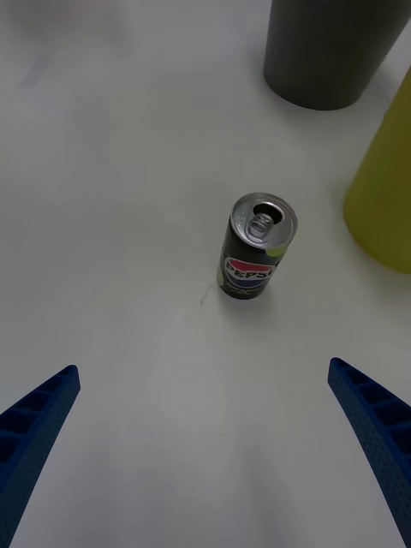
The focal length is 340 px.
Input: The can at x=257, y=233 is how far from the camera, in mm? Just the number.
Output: 249
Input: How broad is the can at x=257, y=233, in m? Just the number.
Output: 0.048
